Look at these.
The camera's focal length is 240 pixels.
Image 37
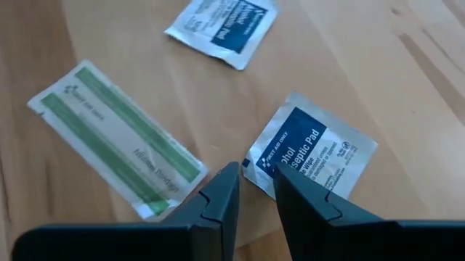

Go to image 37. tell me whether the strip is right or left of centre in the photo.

left

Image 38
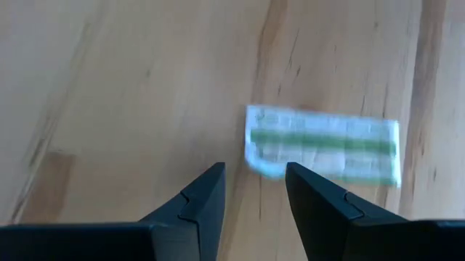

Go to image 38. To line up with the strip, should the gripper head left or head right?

right

